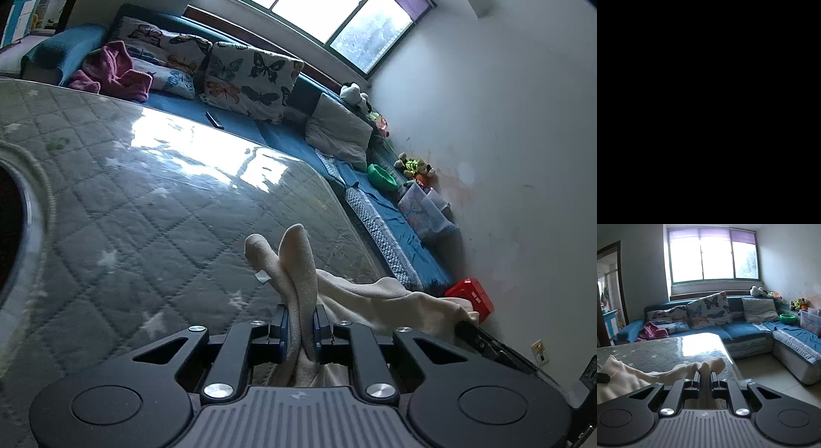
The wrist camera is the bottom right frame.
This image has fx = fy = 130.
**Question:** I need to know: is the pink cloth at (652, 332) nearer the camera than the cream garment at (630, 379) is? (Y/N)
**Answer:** N

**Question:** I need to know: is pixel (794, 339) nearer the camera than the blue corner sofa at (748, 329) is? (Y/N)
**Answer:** Y

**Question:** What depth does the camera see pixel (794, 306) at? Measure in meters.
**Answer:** Around 1.649m.

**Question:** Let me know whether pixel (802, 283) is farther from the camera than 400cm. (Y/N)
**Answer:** N

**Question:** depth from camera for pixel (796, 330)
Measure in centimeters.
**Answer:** Close to 136.1cm.

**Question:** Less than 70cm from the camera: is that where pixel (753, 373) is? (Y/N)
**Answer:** N

